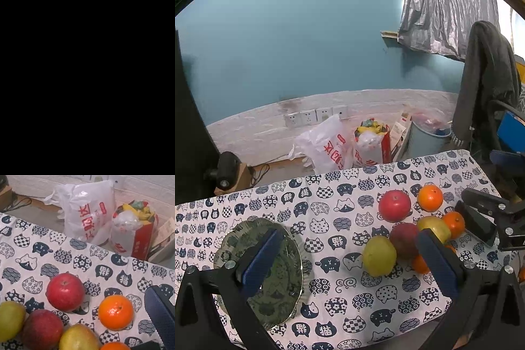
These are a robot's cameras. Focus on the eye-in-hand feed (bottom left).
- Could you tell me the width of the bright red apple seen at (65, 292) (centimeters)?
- My estimate is 7.0 cm.
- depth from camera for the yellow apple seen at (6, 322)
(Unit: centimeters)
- 24.9 cm.
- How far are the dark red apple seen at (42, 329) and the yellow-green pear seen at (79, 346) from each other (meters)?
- I get 0.061 m.
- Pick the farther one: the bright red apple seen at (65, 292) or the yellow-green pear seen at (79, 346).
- Looks like the bright red apple.
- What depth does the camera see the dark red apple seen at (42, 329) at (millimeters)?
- 246 mm, roughly.
